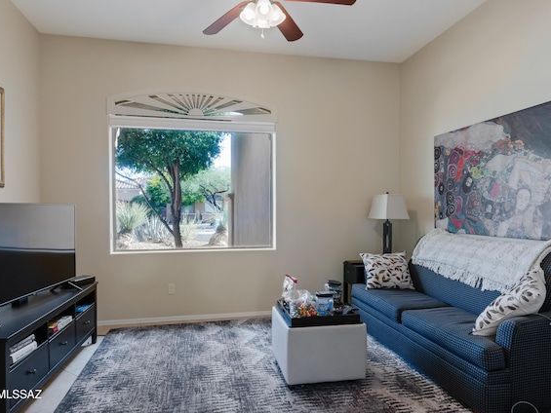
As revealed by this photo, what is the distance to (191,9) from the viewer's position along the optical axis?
3.06 metres

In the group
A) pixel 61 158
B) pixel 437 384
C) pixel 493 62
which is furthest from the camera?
pixel 61 158

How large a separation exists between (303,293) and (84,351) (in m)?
1.93

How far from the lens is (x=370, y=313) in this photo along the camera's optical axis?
10.7 feet

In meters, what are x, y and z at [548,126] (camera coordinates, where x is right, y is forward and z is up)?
(1.94, 2.51, 0.57)

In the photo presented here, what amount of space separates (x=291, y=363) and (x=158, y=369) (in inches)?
40.9

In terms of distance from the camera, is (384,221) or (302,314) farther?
(384,221)

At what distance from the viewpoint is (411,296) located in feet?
10.2

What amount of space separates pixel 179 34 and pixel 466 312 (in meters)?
3.62

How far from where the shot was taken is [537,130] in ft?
8.47

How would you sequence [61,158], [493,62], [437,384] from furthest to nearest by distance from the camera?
[61,158], [493,62], [437,384]

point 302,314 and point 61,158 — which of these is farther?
point 61,158

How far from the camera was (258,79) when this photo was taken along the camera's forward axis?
13.1ft

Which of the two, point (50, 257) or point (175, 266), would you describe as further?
point (175, 266)

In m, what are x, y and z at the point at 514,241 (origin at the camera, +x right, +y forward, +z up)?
(1.84, 2.72, -0.27)

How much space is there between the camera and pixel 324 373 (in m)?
2.36

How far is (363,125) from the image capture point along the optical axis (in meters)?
4.28

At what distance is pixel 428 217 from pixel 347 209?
35.3 inches

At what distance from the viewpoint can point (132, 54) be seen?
12.1 feet

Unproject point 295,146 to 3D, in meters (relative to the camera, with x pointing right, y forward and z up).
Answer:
(0.24, 4.09, 0.70)

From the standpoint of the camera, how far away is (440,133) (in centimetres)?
363

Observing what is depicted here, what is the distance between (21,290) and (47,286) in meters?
0.28

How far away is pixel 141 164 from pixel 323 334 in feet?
8.87
